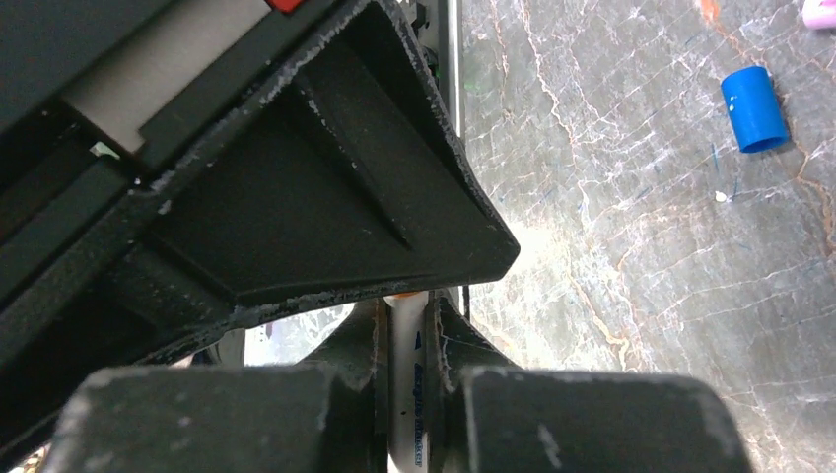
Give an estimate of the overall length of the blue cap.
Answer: 3.3 centimeters
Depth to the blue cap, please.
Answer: 15.9 centimeters
